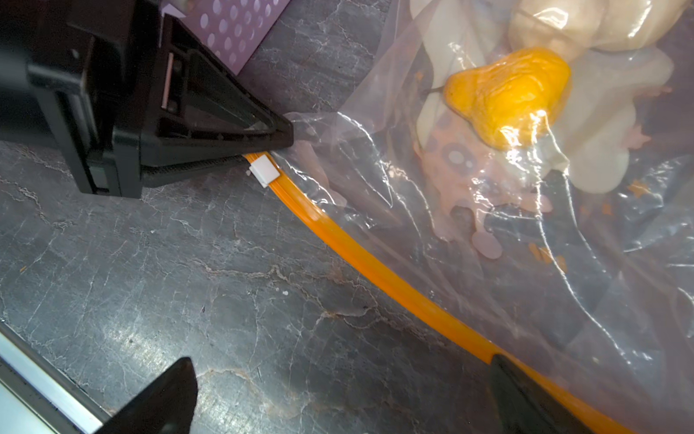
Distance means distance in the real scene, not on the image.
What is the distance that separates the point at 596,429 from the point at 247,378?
0.232m

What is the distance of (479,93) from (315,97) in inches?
5.32

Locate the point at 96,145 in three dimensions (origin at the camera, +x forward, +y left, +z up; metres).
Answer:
(0.117, 0.103, 0.027)

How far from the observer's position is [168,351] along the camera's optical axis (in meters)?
0.198

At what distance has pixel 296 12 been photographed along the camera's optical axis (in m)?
0.289

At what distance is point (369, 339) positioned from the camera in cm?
21.2

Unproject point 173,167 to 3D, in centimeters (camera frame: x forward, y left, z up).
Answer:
(14.7, 8.8, 2.4)

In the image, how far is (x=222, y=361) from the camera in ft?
0.654

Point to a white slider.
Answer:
(264, 170)

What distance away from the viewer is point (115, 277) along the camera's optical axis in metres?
0.208

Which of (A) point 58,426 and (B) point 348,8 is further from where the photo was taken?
(B) point 348,8

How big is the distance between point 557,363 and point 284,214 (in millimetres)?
224

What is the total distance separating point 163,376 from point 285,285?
13.2 cm

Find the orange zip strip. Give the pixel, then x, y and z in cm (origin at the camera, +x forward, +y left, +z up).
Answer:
(378,277), at (22.3, -2.3, -4.2)

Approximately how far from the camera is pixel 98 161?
4.80 inches

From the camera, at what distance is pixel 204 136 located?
0.136 m

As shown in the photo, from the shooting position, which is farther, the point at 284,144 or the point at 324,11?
the point at 324,11

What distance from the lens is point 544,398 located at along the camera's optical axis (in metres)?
0.076

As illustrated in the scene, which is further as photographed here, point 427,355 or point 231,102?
point 427,355
